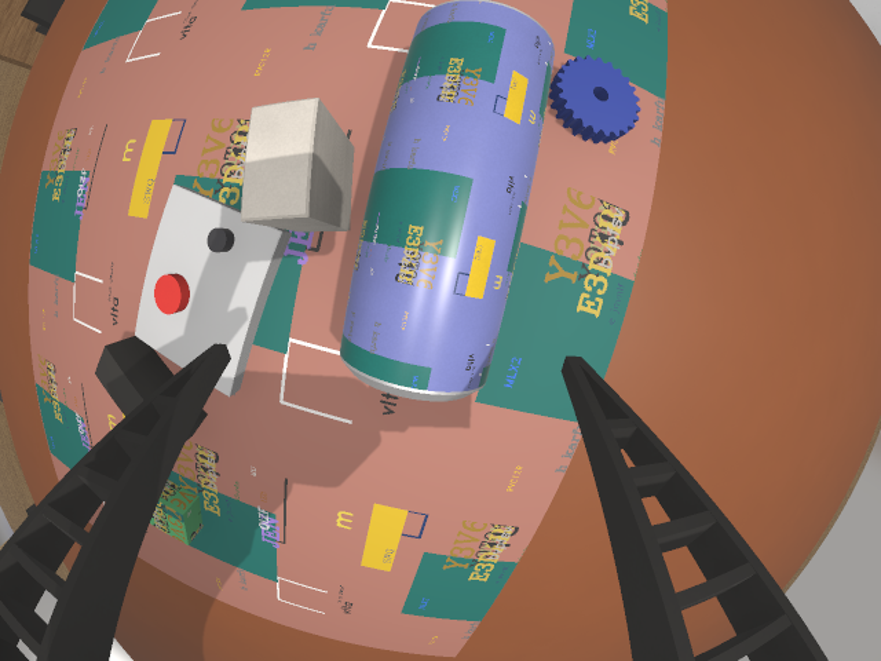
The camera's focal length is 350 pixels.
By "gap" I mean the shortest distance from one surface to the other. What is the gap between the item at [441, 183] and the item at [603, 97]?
1.0 centimetres
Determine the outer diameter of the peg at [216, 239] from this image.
1.0 centimetres
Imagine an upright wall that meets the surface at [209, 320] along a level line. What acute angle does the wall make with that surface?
90°
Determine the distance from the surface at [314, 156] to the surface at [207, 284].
8.6 centimetres
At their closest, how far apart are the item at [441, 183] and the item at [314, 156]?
1.1 centimetres
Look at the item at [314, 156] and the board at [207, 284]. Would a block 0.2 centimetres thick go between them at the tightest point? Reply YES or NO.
YES
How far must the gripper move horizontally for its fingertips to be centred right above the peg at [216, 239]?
8.7 centimetres
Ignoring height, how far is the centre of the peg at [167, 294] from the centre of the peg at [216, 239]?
3.8 centimetres
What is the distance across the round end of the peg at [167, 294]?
1.8 centimetres
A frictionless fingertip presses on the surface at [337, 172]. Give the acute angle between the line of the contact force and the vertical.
90°
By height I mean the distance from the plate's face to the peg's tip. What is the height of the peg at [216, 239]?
0.7 centimetres
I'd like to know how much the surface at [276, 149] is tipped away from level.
0°
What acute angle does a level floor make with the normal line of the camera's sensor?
79°
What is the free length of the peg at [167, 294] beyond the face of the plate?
0.7 centimetres
